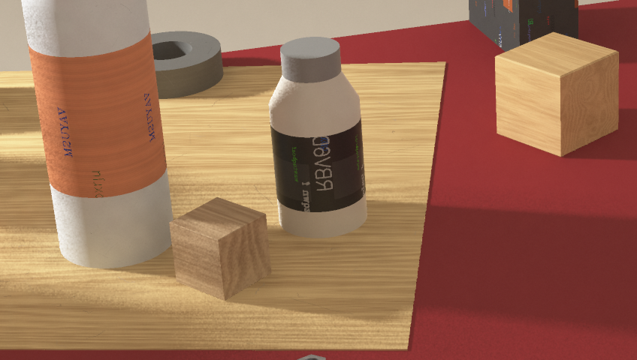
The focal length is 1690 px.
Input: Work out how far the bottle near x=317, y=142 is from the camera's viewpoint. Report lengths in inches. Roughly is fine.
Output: 33
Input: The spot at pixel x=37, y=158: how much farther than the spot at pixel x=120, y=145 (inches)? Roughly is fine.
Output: 6
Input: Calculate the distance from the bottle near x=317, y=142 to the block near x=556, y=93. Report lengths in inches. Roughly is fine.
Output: 6
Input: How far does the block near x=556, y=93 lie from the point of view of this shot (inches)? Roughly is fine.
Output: 36
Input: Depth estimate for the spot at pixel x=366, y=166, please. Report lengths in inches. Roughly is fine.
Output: 37
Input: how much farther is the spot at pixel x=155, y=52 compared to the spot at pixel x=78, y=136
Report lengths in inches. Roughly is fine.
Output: 10
